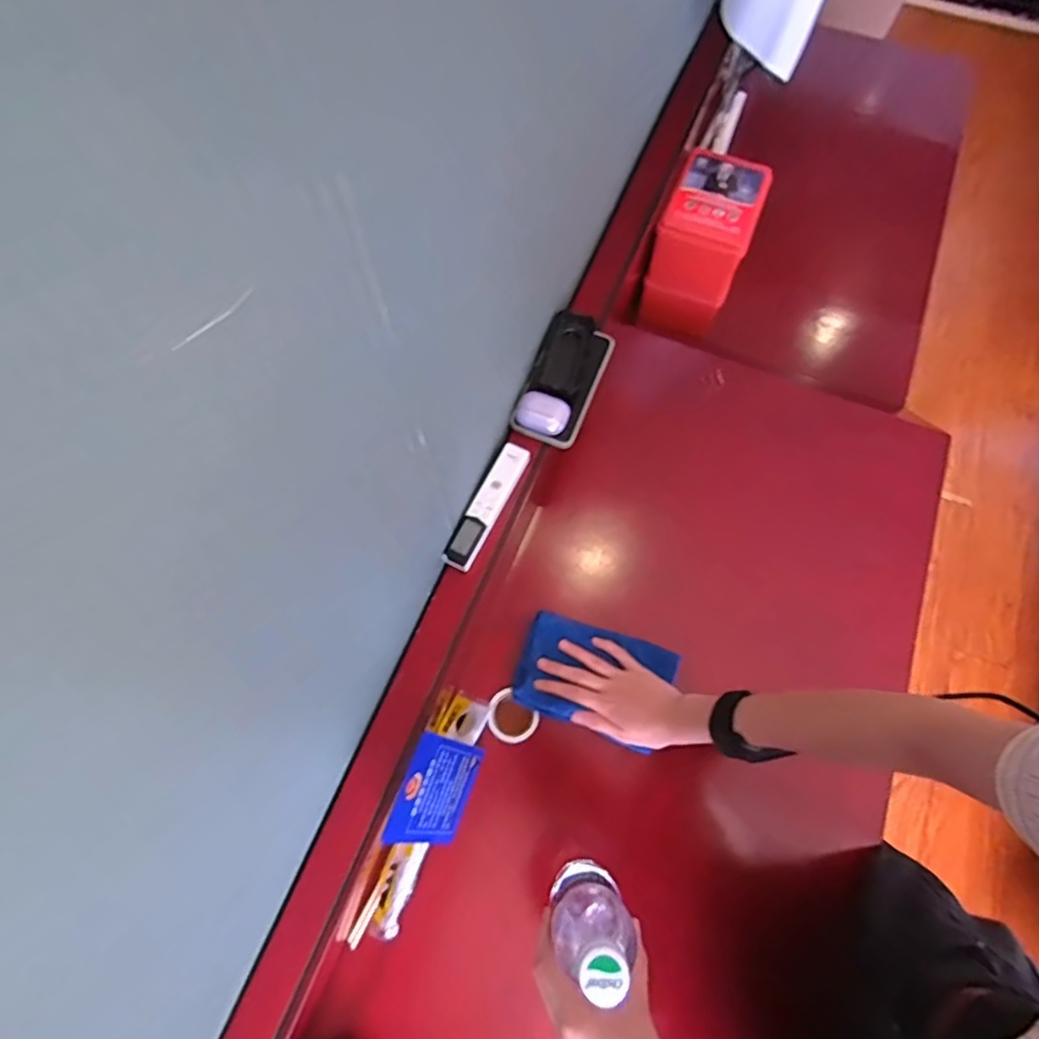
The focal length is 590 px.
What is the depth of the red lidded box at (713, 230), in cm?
98.4
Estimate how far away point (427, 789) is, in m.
0.59
